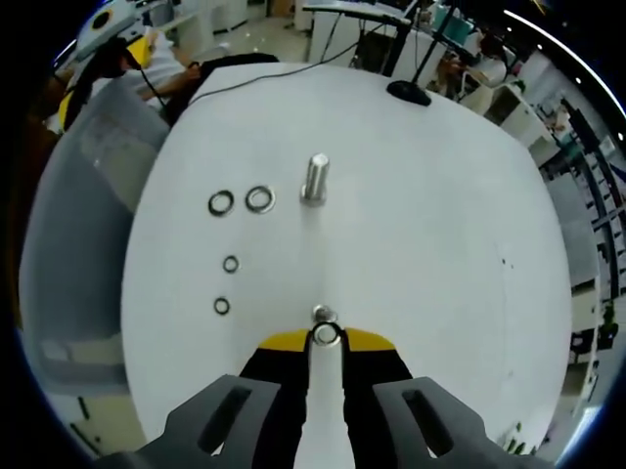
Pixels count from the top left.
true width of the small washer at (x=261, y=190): 35 mm
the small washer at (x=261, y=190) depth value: 235 mm
